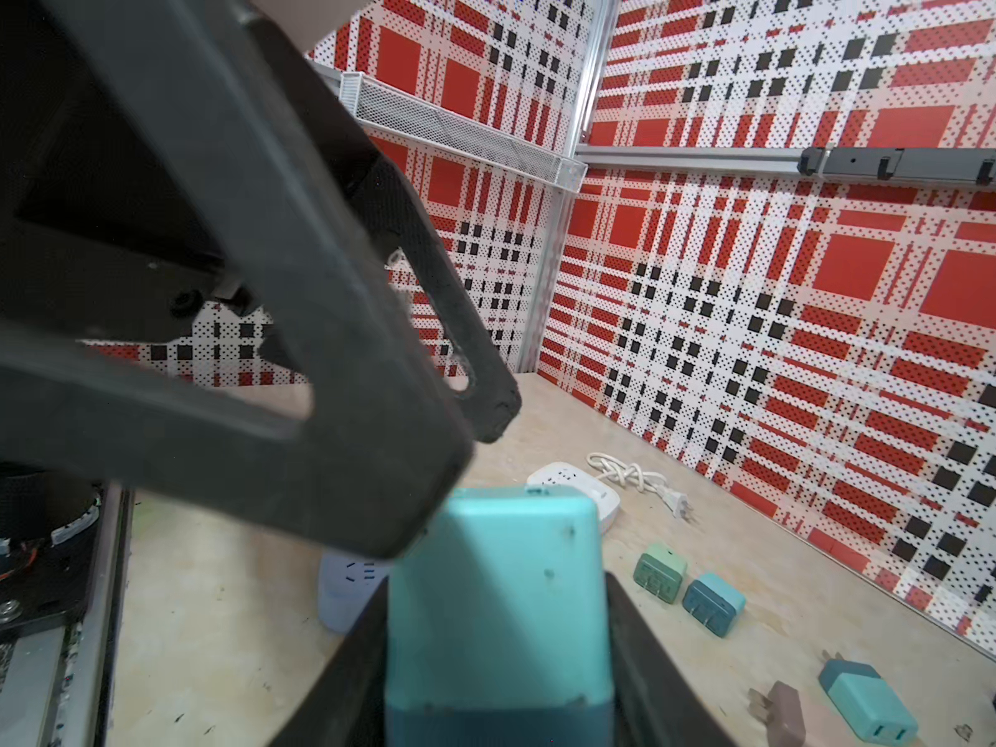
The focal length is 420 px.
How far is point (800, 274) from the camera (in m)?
0.604
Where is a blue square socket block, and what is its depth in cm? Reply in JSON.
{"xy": [714, 602], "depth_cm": 38.7}
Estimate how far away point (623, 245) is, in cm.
82.8
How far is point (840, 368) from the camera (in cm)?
57.6
